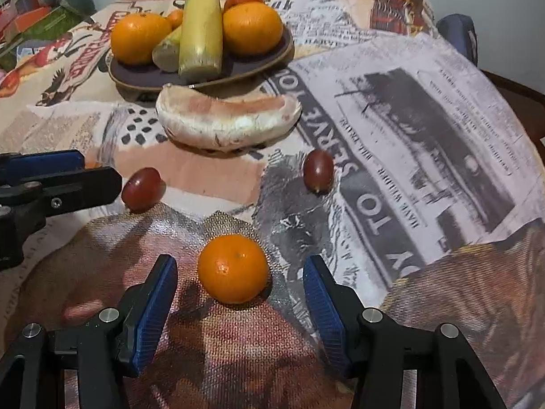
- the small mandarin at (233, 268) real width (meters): 0.03
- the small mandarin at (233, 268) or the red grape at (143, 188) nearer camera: small mandarin
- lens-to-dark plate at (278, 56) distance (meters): 0.22
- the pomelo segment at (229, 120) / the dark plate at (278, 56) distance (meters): 0.10
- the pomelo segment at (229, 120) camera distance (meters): 0.18
